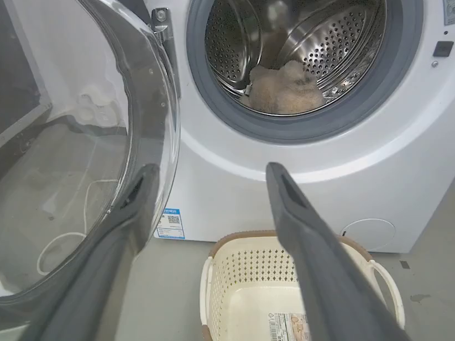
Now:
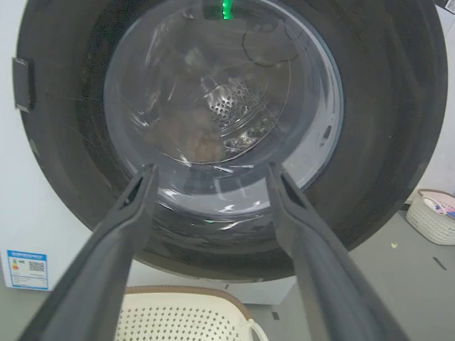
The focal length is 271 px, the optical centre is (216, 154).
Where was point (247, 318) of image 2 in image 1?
[368, 259]
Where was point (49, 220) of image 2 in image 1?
[177, 179]
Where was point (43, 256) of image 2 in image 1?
[177, 210]
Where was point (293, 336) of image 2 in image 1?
[427, 285]
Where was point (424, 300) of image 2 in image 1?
out of view
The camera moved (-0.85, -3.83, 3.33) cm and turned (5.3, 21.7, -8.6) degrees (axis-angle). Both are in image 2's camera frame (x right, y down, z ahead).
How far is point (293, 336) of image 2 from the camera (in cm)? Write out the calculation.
In image 1: (427, 285)
Lens distortion: too large to triangulate
Depth ≈ 63.9 cm
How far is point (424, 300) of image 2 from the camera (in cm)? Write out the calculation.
In image 1: out of view, so can't triangulate
Depth ≈ 84.1 cm
